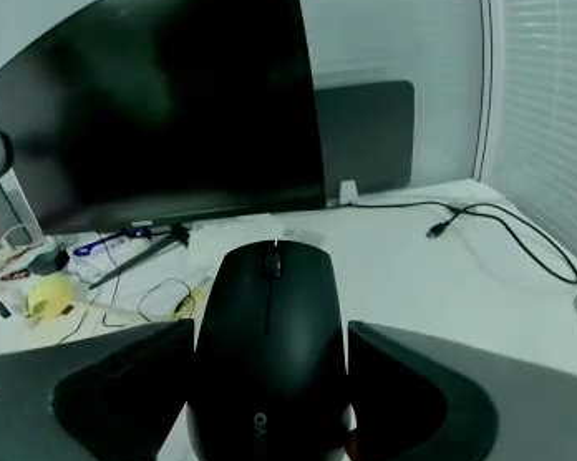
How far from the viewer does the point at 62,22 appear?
0.206 m

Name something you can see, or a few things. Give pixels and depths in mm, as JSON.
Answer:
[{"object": "mouse", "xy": [272, 359], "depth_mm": 94}]

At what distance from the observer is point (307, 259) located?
12.6cm

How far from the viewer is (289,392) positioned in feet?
0.283

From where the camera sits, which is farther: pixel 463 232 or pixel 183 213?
pixel 463 232

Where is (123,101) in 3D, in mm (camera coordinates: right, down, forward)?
(-230, -176, 277)

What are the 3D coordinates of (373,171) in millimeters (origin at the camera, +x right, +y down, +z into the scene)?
(181, -121, 505)

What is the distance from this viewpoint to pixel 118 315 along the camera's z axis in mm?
359

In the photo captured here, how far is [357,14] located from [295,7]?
24.0 cm

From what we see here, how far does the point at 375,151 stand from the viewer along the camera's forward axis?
0.479 meters

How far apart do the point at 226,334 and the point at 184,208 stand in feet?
1.011

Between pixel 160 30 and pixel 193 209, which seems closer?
pixel 160 30

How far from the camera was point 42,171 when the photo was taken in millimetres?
339

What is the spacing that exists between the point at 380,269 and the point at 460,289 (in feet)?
0.399

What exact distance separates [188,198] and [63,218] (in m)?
0.306

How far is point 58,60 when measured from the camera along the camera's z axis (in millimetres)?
236

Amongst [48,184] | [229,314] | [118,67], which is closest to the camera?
[229,314]

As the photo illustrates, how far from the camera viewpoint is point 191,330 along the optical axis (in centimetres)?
10.6
